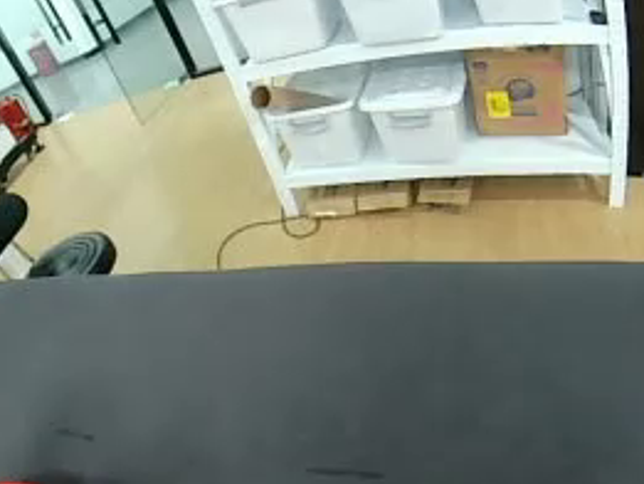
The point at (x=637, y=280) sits 332 mm from the camera.
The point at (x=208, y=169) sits 2359 mm from the camera.
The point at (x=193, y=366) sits 383 mm from the camera.
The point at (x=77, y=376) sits 410 mm from the camera.
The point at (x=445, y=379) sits 317 mm from the camera.
